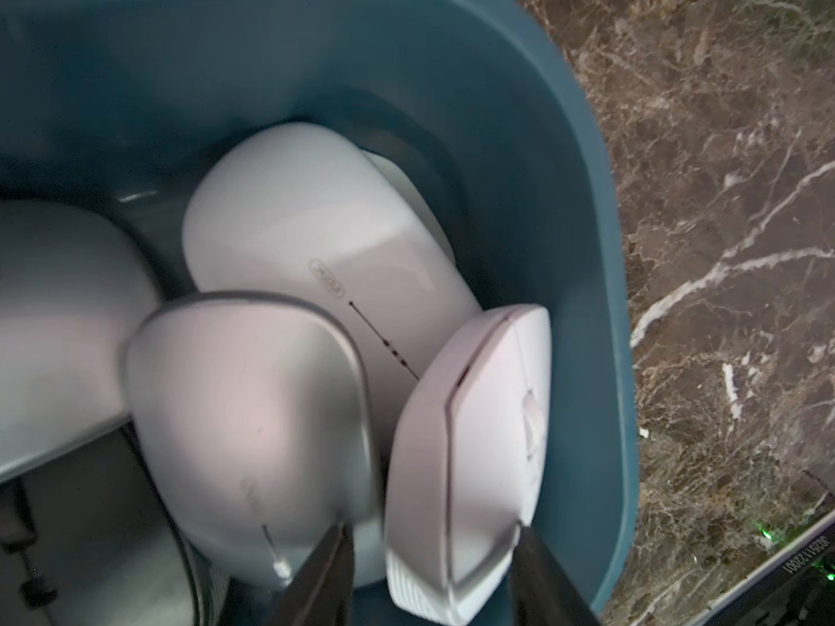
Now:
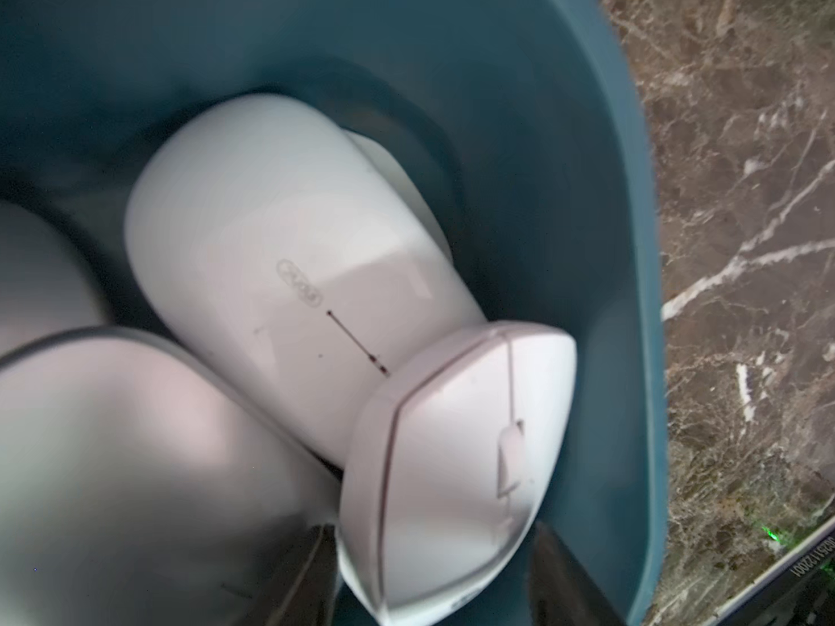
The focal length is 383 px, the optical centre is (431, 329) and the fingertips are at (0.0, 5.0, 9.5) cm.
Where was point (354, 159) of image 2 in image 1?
[371, 175]
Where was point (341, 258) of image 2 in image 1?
[361, 257]
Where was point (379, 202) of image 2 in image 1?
[391, 211]
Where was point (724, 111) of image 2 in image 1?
[703, 131]
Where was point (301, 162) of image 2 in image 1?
[329, 177]
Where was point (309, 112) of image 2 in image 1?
[335, 137]
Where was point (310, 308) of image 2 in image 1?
[335, 299]
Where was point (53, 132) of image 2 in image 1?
[130, 154]
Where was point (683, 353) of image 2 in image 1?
[670, 351]
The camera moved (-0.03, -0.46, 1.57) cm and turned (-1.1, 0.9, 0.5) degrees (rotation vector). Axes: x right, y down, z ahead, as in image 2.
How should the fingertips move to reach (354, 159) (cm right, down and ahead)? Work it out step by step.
In image 1: (371, 175)
Lens distortion: small
Corrected for the turn = (371, 175) rotated by (1.1, -0.9, -0.5) degrees = (363, 167)
Disparity in x = 363 - 354 = 9 px, too small to triangulate
Depth: about 8.2 cm
Right of the camera: about -1.6 cm
Down from the camera: about -3.4 cm
Offset = (right, down, depth) - fingertips = (-1.6, -3.4, 8.2) - (0.0, 5.0, 9.5) = (-1.6, -8.4, -1.3) cm
Would closing now pinch that exact spot? no
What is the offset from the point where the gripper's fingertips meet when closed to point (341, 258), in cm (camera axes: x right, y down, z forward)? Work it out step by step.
In image 1: (361, 257)
Lens distortion: small
Corrected for the turn = (361, 257) rotated by (1.1, -0.9, -0.5) degrees = (354, 250)
Disparity in x = 354 - 341 = 13 px
Pixels from centre = 354 - 431 = -77 px
Depth = (focal length * move right - pixels from centre * move ahead) / disparity = (383 * (-0.03) - (-77) * 1.57) / 13 = (-11.49 - (-120.89)) / 13 = 109.4 / 13 = 8.4 cm
Right of the camera = (x - centre x) * depth / focal length = (341 - 431) * 8.4 / 383 = -2.0 cm
Down from the camera = (y - centre y) * depth / focal length = (258 - 329) * 8.4 / 383 = -1.6 cm
Offset = (right, down, depth) - fingertips = (-2.0, -1.6, 8.4) - (0.0, 5.0, 9.5) = (-2.0, -6.6, -1.1) cm
Would closing now pinch that exact spot? no
